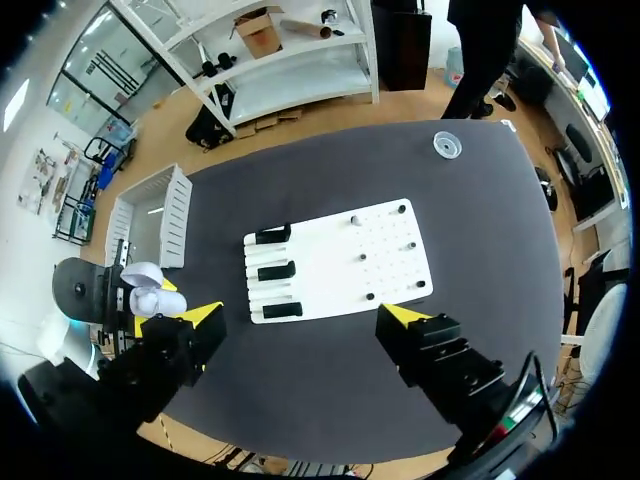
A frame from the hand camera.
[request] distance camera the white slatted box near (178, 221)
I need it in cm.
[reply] Roughly 41.3 cm from the viewpoint.
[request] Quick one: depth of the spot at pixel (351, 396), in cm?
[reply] 26.3 cm from the camera.
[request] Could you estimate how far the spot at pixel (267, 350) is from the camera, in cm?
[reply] Maybe 31.8 cm.
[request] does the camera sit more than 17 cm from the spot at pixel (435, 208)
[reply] yes
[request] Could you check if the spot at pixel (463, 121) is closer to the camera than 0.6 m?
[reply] yes
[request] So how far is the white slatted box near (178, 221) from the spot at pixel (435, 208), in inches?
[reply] approx 20.4 in
